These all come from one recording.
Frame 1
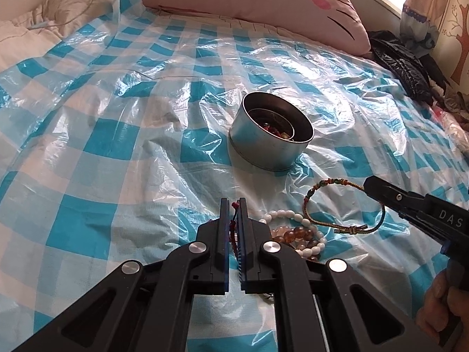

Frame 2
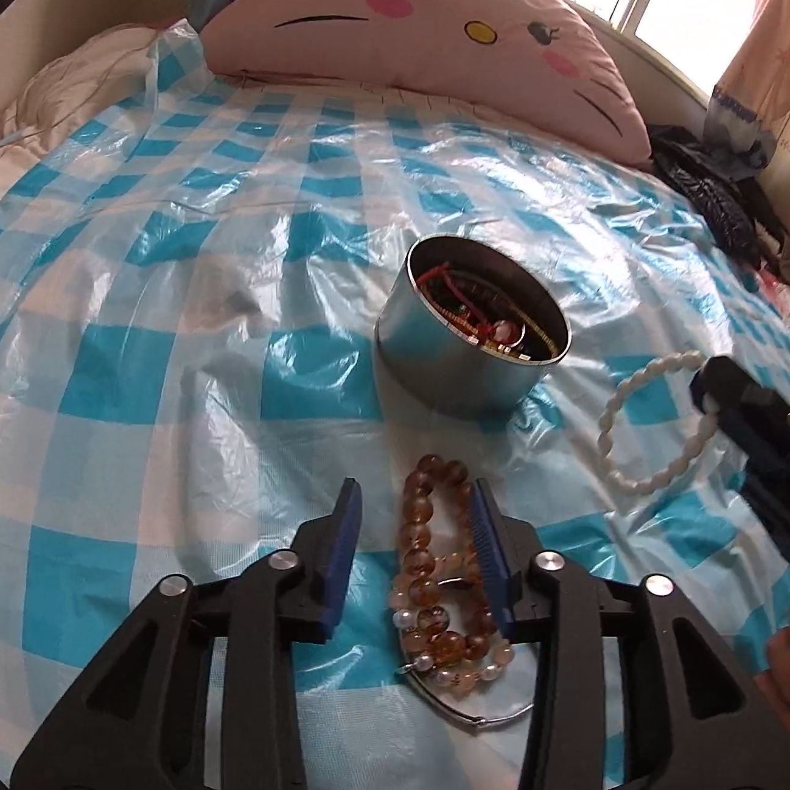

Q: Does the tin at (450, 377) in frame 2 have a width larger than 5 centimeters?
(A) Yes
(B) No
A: (A) Yes
